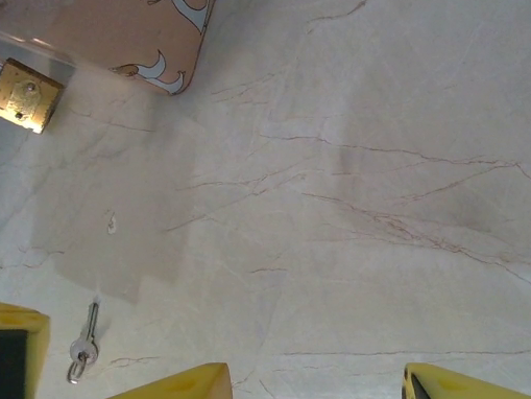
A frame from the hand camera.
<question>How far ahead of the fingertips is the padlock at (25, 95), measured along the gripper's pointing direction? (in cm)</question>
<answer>14.8 centimeters</answer>
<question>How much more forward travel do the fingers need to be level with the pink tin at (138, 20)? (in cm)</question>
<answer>10.6 centimeters</answer>
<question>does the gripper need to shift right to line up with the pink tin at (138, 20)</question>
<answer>No</answer>
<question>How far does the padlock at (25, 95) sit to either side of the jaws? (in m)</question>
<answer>0.147 meters to the left</answer>
